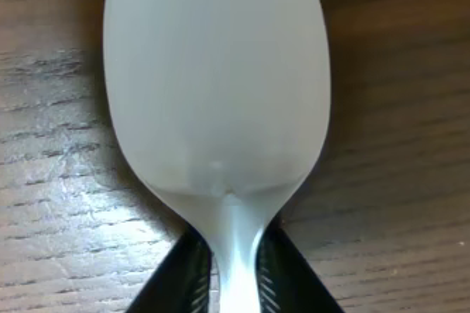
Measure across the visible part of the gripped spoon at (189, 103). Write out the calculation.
True size ~ 3.7 cm
Edge pixels: (109, 103), (329, 103)
Size in pixels = 329 - 109 = 220 px
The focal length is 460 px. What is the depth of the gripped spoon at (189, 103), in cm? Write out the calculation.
Depth = focal length * true size / size in pixels = 460 * 3.7 / 220 = 7.7 cm
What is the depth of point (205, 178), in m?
0.08
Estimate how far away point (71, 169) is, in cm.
8.6
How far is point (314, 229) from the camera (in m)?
0.09
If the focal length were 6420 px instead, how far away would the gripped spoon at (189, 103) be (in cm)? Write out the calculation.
Depth = focal length * true size / size in pixels = 6420 * 3.7 / 220 = 108.0 cm
